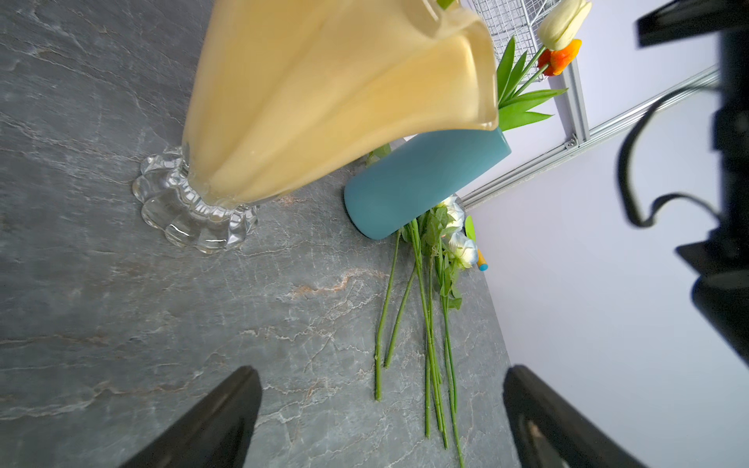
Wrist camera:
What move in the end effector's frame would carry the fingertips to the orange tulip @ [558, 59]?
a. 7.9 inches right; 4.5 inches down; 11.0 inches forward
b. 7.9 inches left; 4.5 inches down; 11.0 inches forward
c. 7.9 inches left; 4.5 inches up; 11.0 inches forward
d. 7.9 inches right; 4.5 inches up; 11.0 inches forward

d. 7.9 inches right; 4.5 inches up; 11.0 inches forward

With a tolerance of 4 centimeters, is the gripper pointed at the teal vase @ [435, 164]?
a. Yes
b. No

b. No

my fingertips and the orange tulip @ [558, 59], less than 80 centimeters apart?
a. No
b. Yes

b. Yes

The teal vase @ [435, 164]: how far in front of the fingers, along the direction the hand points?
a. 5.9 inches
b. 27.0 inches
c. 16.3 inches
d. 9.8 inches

d. 9.8 inches

